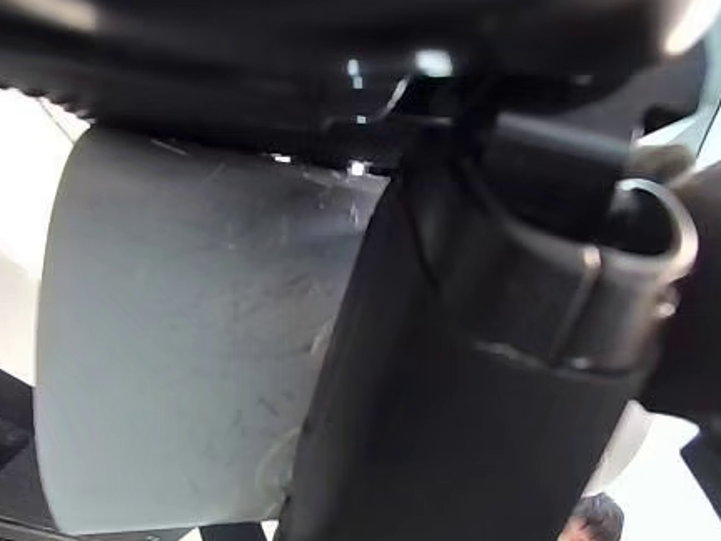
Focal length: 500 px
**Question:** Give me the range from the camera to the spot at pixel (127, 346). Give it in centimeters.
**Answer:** ~7.7 cm

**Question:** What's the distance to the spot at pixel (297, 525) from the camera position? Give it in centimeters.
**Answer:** ~7.1 cm

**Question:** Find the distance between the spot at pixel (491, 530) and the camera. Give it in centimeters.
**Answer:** ~6.1 cm

